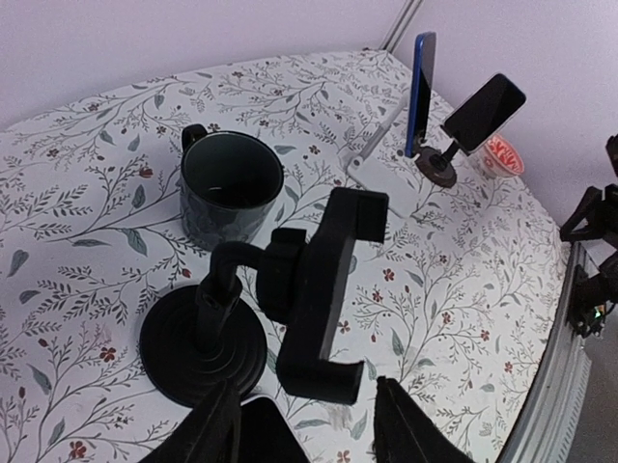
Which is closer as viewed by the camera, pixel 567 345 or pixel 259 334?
pixel 259 334

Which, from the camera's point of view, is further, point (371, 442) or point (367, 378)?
point (367, 378)

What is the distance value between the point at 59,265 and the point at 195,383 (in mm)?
171

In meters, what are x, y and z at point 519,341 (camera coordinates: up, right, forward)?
(-0.171, 0.317, 0.400)

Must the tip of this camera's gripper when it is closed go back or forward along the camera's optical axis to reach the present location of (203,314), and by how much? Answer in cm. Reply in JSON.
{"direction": "forward", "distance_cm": 10.1}

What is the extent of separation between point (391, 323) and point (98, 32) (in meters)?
0.509

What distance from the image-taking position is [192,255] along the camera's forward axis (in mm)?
311

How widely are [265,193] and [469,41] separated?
0.710m

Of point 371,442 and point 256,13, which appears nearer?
point 371,442

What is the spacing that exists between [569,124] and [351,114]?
53.6 cm

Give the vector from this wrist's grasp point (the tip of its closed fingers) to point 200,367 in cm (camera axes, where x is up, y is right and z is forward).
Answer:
(-6.5, -8.8, 15.3)

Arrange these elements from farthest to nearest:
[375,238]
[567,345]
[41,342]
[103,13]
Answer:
[567,345] → [103,13] → [41,342] → [375,238]

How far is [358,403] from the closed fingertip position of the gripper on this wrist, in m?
0.231

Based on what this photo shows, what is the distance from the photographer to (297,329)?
0.087 m

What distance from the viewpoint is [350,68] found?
0.643 meters

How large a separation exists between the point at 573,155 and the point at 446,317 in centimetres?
58.2

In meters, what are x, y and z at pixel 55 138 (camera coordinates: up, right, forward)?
(0.110, -0.310, 0.317)

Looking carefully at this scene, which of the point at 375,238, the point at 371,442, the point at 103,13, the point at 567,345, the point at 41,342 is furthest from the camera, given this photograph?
the point at 567,345

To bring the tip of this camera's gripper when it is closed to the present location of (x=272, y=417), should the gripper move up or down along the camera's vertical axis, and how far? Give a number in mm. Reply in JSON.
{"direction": "down", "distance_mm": 108}

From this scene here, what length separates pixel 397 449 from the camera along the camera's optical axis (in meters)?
0.068

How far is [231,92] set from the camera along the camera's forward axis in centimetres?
46.4

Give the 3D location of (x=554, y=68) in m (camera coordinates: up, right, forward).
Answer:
(0.358, 0.564, 0.539)

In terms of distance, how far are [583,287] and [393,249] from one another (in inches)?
19.11

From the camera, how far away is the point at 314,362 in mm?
81

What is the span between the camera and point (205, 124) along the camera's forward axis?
0.410 metres

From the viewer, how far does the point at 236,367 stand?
0.856 ft

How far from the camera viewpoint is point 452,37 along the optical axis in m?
0.684
